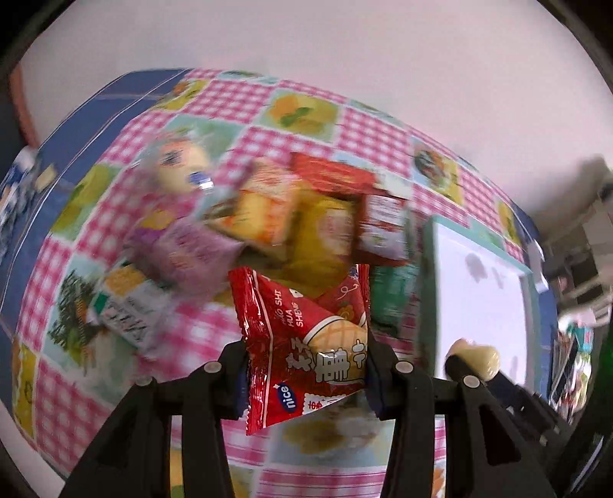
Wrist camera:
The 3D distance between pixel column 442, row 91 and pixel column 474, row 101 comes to 7.3 centimeters.
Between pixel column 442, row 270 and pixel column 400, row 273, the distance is 9.1 centimeters.
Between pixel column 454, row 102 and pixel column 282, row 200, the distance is 40.6 centimeters.
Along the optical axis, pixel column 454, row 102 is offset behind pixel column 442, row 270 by 4.5 centimeters.
